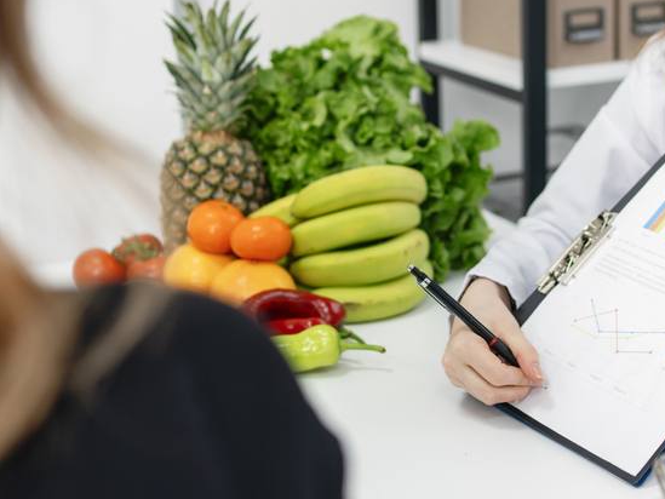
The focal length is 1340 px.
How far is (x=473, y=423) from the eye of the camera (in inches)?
50.8

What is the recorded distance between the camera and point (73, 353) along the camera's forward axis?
1.78ft

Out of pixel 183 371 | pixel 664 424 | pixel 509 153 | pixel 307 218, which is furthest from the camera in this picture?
pixel 509 153

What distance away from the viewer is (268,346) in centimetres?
58

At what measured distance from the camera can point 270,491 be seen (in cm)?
57

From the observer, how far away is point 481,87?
2.63 m

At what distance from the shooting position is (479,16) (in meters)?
2.72

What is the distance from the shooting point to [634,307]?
50.1 inches

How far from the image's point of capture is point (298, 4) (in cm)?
278

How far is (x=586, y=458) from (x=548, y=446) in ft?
0.15

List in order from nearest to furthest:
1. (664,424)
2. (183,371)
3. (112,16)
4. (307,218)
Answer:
(183,371) < (664,424) < (307,218) < (112,16)

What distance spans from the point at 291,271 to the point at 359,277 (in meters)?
0.09

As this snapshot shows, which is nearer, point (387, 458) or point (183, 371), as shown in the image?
point (183, 371)

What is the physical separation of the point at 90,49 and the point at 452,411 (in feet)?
4.25

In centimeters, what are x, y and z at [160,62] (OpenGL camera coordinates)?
(-32, 35, -253)

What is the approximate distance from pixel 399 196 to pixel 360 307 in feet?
0.50

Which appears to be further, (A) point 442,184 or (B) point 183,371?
(A) point 442,184

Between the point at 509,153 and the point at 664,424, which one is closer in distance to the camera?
the point at 664,424

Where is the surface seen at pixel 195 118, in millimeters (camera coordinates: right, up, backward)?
(-176, 170, -1748)

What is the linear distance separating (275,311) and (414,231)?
241mm

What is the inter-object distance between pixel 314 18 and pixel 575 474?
179cm

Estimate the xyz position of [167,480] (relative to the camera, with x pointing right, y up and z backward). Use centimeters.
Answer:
(-6, -9, -53)

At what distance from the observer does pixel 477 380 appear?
4.25ft
